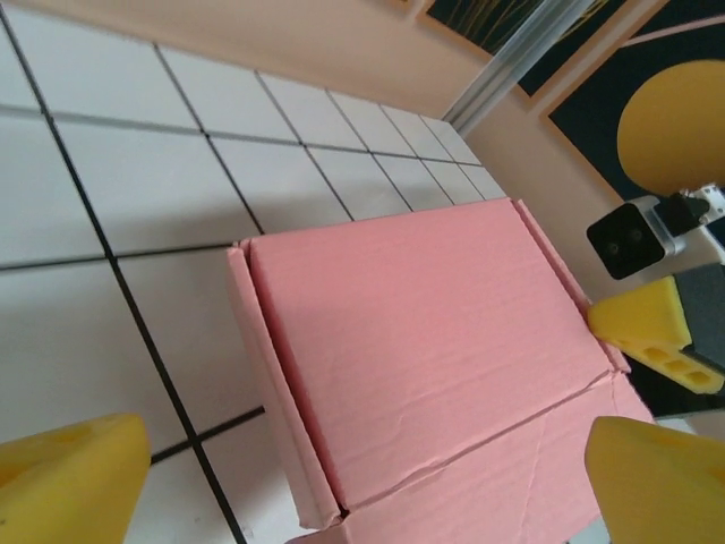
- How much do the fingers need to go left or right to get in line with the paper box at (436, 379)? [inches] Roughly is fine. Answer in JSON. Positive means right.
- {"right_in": 1}
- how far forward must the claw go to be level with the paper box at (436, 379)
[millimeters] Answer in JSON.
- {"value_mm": 66}
